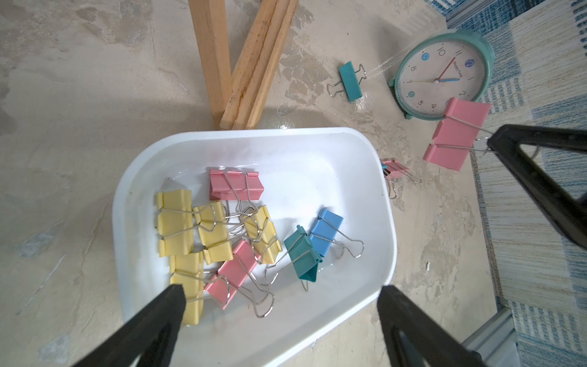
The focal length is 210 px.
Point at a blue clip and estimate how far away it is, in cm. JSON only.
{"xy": [323, 232], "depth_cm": 24.4}
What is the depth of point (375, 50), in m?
0.368
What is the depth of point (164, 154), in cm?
14.2
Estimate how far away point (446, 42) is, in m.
0.289
